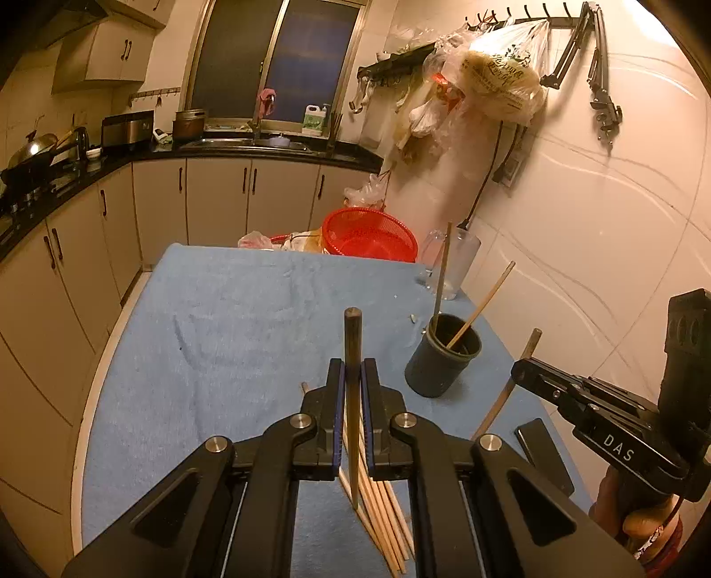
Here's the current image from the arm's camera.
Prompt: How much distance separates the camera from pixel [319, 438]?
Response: 74 mm

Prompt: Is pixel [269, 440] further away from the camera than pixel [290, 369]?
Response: No

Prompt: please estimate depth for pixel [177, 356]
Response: 313 mm

